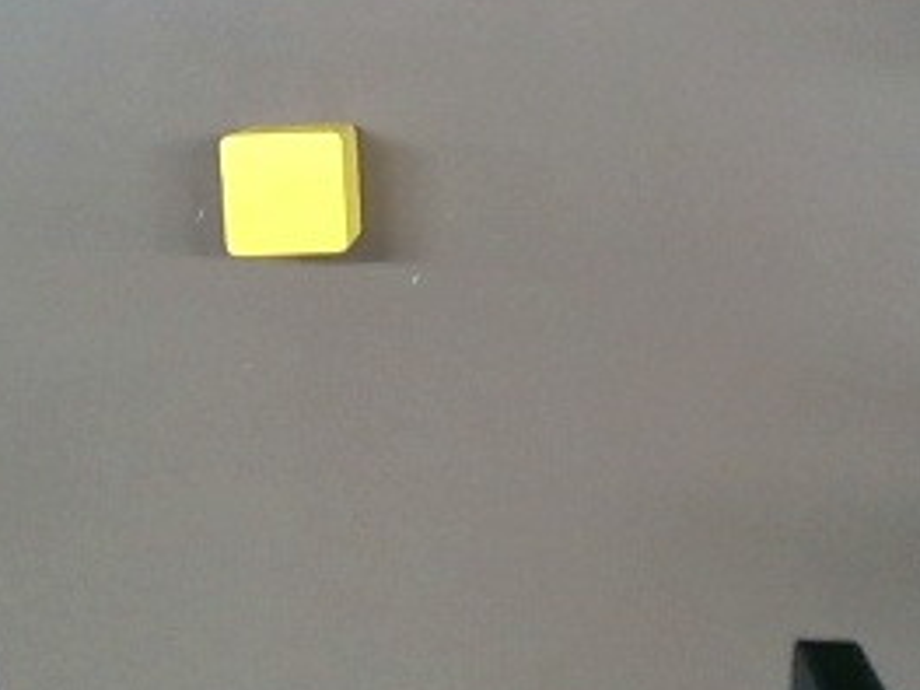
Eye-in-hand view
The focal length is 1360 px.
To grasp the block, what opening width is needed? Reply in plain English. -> About 0.053 m, judging by the image.
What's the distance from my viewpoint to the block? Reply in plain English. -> Its depth is about 0.541 m.
